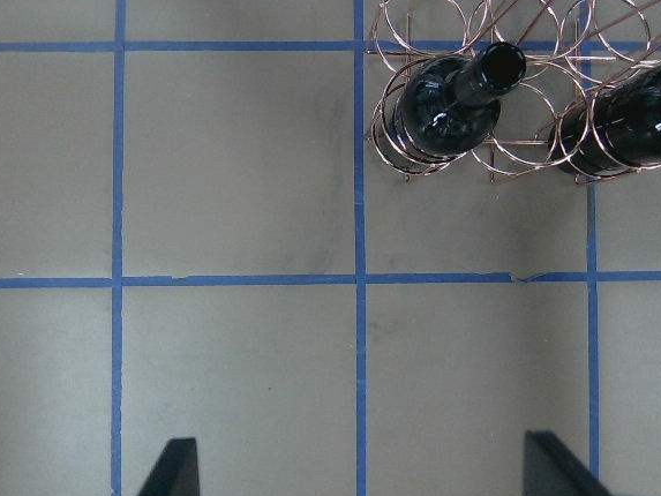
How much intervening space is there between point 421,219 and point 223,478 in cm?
32.8

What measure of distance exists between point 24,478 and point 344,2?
57.7 centimetres

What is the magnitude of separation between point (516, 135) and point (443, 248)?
13.8 cm

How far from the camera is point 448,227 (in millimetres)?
545

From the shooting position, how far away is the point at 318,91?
1.778 ft

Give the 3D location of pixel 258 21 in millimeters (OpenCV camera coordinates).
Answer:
(-73, -231, 541)

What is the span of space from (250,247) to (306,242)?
56 millimetres

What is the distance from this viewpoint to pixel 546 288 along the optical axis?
1.799 feet

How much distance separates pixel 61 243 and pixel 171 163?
13.6 cm

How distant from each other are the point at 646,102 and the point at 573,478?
36.5cm

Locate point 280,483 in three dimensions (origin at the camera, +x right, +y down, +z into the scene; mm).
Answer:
(-50, 237, 534)

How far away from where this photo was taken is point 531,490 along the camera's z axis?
14.2cm

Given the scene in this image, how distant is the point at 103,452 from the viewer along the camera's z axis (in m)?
0.528

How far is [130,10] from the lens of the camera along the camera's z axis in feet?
1.757

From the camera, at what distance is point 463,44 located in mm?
548

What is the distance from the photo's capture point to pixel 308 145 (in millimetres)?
541

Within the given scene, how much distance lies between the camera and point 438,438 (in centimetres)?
54.1

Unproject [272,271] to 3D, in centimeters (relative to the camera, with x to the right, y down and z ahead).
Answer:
(-5.8, 2.4, 53.7)
